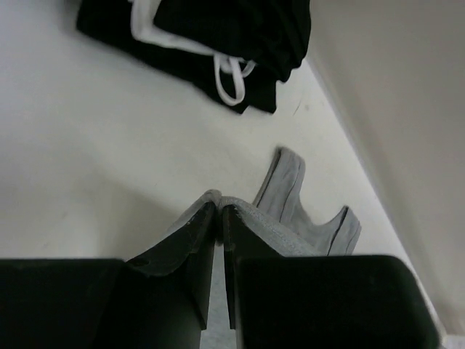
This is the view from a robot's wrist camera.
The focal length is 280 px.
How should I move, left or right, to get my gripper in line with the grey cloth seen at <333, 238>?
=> right
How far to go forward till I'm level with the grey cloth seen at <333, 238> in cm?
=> around 11.1 centimetres
